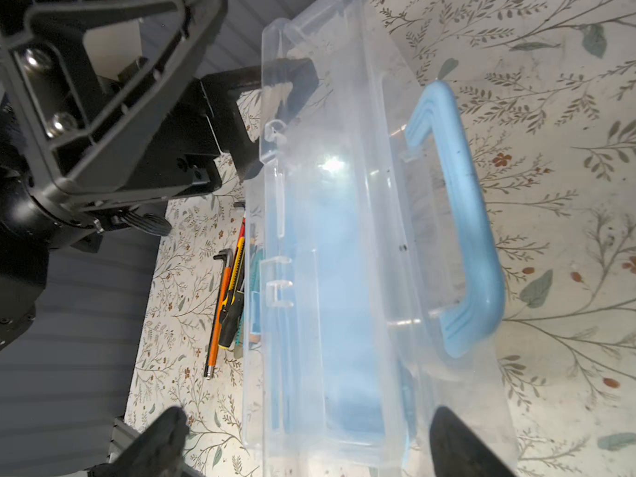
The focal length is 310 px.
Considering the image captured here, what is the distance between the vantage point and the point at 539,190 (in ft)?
0.914

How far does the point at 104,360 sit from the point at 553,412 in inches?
32.97

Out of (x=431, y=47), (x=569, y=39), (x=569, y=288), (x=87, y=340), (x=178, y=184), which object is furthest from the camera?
(x=87, y=340)

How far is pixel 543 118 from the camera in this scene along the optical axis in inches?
11.49

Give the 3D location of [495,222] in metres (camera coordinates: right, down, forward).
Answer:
(0.164, -0.014, 0.295)

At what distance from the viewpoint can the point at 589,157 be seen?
262 millimetres

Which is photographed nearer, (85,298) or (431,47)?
(431,47)

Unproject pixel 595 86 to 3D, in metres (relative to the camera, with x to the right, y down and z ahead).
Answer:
(0.233, -0.119, 0.273)

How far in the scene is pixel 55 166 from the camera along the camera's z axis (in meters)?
0.105

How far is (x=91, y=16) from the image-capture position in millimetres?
104

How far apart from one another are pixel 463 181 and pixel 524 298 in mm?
200

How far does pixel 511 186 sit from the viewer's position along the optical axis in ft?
0.966

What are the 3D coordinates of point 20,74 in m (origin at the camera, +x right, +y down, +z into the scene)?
(-0.101, -0.052, 0.104)

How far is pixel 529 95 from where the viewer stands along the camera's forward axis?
1.001ft

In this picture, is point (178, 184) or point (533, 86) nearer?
point (178, 184)

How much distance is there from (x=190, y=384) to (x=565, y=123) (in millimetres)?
620

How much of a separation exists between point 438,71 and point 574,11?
0.405 ft

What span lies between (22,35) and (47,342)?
0.765 metres

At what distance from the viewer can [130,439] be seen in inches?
25.27

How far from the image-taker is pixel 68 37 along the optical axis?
0.360 feet

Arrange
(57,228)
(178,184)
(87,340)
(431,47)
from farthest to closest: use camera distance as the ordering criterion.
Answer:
(87,340) > (431,47) > (57,228) > (178,184)

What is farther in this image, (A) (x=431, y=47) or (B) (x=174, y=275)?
(B) (x=174, y=275)

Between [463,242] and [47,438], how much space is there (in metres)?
0.883
